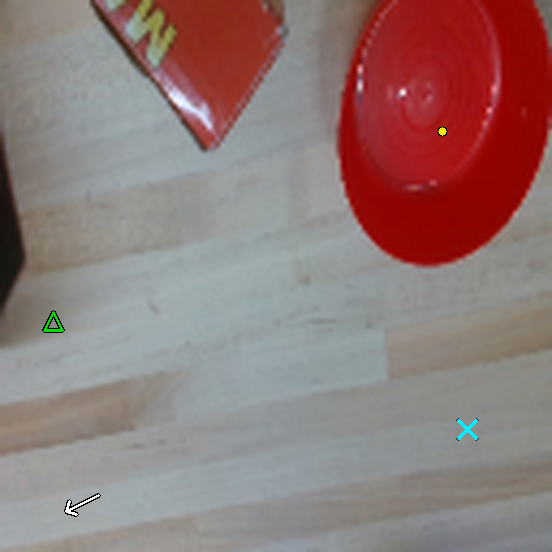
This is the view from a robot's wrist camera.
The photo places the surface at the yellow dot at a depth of 0.367m.
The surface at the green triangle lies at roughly 0.394m from the camera.
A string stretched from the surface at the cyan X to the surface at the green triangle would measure 0.324m.
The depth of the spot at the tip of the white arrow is 0.451m.
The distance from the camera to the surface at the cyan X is 0.426m.
